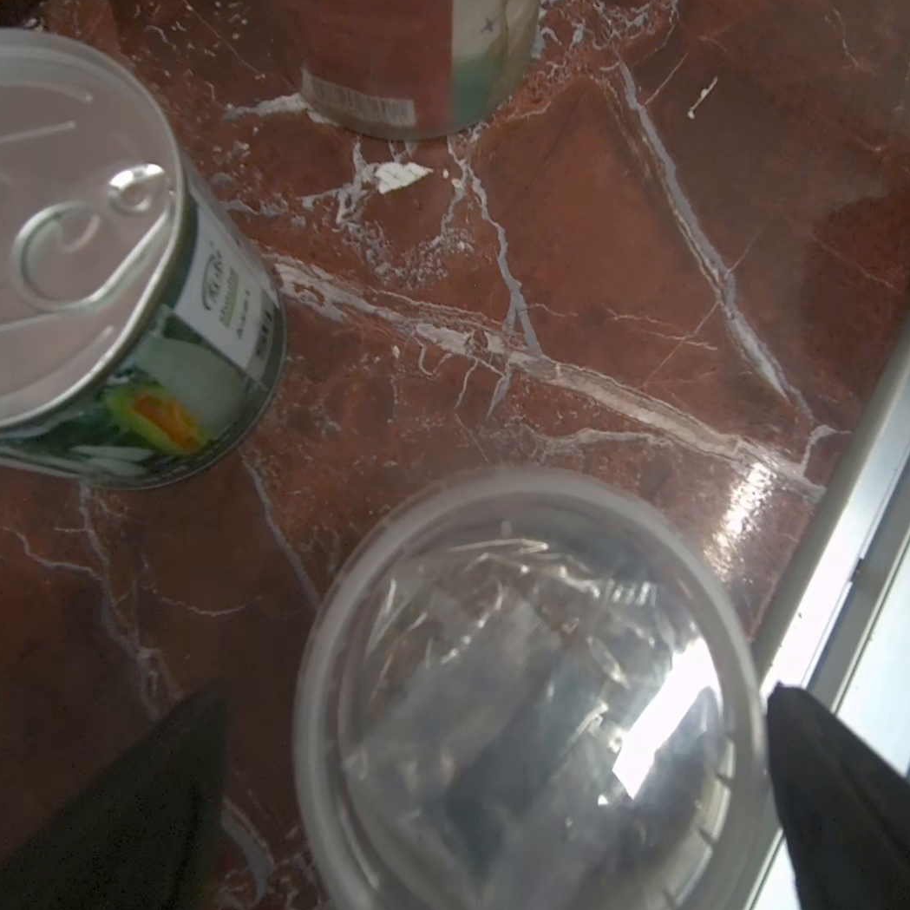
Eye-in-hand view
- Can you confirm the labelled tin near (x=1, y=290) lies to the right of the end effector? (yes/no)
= no
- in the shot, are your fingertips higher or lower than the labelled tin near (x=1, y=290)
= lower
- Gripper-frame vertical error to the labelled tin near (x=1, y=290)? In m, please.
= up by 0.057
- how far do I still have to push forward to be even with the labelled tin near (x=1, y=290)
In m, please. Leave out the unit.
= 0.037
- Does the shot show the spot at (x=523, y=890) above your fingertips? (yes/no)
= no
